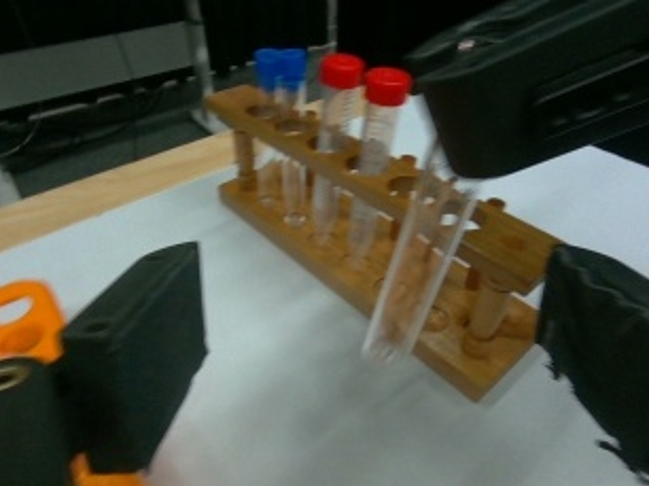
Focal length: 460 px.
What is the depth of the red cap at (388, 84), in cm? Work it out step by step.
True size ≈ 1.8 cm
Opposite edges: (388, 68), (388, 105)
Size in the image = 105 - 68 = 37 px
Distance = focal length · true size / size in the image = 460 · 1.8 / 37 = 22.4 cm
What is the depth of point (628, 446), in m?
0.071
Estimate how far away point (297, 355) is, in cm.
25.4
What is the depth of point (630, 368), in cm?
7.0
